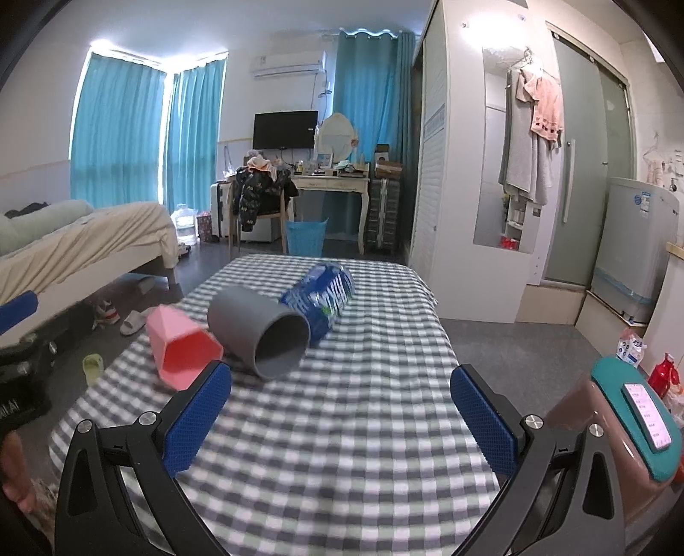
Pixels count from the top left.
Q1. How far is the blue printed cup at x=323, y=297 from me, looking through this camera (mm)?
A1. 284 mm

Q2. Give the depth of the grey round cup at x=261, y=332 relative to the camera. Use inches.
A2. 8.3 in

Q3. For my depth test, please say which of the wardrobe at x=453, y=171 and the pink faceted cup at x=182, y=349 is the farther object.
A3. the wardrobe

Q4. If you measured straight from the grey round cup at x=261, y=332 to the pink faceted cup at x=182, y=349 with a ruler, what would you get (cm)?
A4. 11.0 cm

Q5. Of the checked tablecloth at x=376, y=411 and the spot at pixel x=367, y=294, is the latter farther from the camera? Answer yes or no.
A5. yes

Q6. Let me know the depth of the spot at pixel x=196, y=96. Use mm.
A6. 2424 mm

